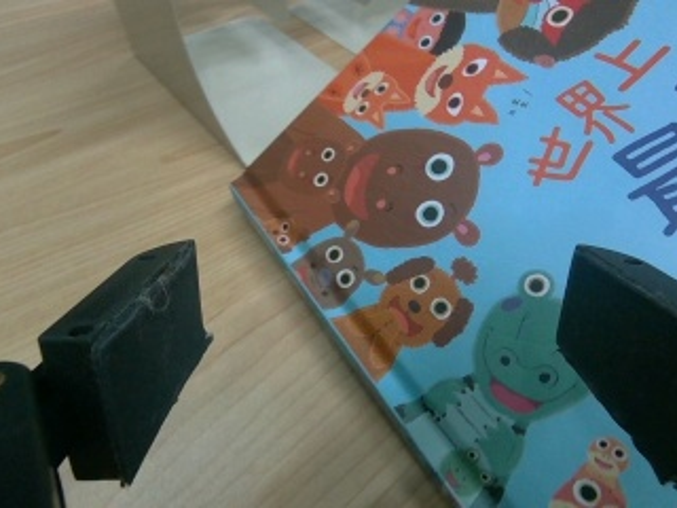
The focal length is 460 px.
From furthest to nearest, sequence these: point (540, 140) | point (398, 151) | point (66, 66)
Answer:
1. point (66, 66)
2. point (398, 151)
3. point (540, 140)

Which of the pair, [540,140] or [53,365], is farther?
[540,140]

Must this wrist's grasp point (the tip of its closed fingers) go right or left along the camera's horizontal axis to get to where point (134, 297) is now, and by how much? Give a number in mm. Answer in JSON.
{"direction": "left", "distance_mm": 43}

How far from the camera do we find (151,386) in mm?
78

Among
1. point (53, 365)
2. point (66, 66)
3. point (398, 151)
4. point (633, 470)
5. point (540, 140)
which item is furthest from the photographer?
point (66, 66)

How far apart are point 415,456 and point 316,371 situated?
4.0cm

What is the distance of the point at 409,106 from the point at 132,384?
13.7cm

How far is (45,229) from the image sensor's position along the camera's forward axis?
0.19 meters

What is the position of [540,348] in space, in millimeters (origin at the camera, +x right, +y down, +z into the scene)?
(53, 25, 120)

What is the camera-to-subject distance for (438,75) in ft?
0.56

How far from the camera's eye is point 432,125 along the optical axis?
164mm

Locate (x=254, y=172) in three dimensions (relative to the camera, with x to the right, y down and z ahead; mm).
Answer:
(-35, -34, 194)

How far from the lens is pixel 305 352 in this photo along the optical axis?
155 millimetres

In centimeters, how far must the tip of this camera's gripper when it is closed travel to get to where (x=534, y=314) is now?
4.5

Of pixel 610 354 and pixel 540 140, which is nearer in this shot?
pixel 610 354

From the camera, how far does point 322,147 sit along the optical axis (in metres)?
0.18

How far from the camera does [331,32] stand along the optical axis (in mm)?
297

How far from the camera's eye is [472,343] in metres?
0.14

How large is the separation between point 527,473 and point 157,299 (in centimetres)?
10.1

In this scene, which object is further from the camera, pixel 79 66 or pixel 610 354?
pixel 79 66

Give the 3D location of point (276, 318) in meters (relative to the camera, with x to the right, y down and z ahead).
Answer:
(-0.022, 0.023, 0.163)

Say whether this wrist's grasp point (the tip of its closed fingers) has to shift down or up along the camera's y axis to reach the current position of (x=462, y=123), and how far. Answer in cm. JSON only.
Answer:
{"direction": "up", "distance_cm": 5.3}

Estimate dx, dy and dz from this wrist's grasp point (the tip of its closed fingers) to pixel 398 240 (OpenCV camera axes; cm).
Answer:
(1.1, -1.2, 4.2)

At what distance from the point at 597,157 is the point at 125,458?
0.467 feet

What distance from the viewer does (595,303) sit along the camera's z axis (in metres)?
0.08

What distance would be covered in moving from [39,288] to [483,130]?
0.17 meters

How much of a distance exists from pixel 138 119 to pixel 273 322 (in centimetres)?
14.7
